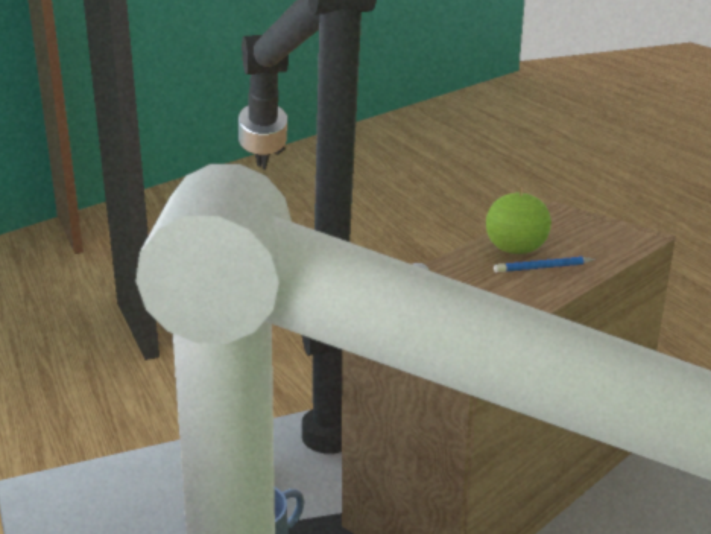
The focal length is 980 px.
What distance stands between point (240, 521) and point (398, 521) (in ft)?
1.921

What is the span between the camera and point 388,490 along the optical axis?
1118 millimetres

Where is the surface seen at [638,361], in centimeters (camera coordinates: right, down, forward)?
(14.5, 4.8, 50.7)

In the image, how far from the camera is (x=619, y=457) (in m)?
1.321

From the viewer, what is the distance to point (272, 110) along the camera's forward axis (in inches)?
62.85

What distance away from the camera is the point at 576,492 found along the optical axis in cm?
125.0

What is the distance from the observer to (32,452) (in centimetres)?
238.7

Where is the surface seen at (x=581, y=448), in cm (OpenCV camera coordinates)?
(27.9, 22.4, 121.8)

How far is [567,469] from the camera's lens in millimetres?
1207

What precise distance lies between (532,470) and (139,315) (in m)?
1.824

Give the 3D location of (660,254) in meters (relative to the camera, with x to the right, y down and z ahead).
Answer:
(0.373, -0.015, 1.220)

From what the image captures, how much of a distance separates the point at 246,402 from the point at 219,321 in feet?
0.203

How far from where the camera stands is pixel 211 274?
48.5 cm

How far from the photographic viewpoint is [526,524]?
1.166 m

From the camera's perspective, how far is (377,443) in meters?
1.106
